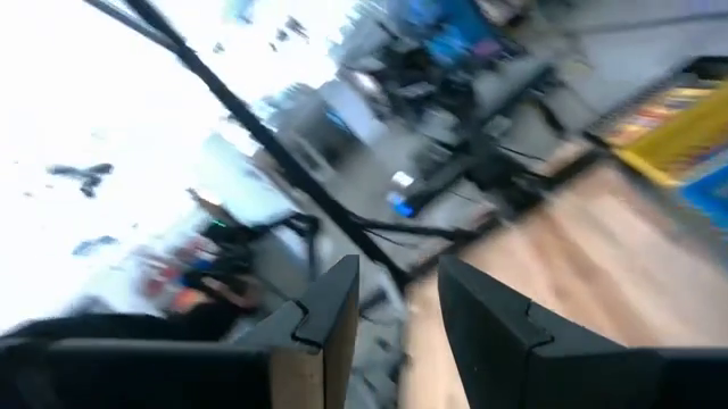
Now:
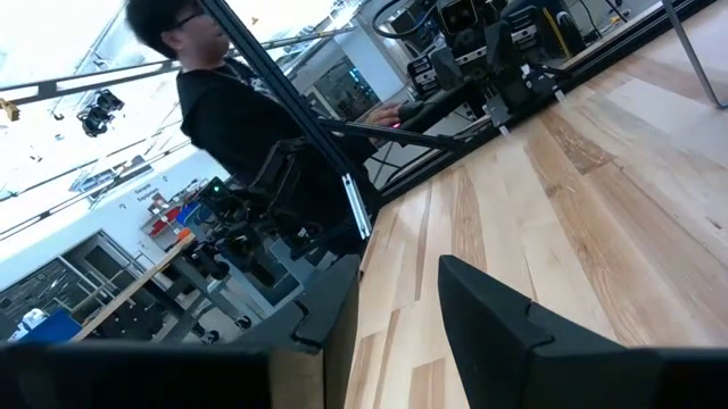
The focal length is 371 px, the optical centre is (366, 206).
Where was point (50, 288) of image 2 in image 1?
hidden
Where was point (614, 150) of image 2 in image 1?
[598, 259]
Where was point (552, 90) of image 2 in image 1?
[538, 191]
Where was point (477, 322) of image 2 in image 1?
on the gripper
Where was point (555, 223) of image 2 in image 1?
hidden
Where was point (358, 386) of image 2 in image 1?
out of view
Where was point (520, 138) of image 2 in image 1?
[521, 231]
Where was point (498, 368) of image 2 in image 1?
on the gripper
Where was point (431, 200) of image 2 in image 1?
hidden
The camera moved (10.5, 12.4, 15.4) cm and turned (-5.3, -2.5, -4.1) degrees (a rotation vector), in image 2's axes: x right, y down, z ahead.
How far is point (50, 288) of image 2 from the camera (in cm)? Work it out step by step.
Match in image 1: hidden, so can't triangulate
Depth by eye: about 294.2 cm
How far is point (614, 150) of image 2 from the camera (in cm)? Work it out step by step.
Match in image 1: (598, 259)
Lens distortion: small
Corrected for the turn = (598, 259) rotated by (5.3, 2.5, 4.1) degrees = (615, 243)
Shift in y = 243 - 150 = 93 px
Pixels from centre = 243 - 206 = 37 px
Depth = (focal length * move down - pixels from centre * move ahead) / shift = (371 * 12.4 - 37 * 15.4) / 93 = (4600.4 - 569.8) / 93 = 4030.6 / 93 = 43.3 cm
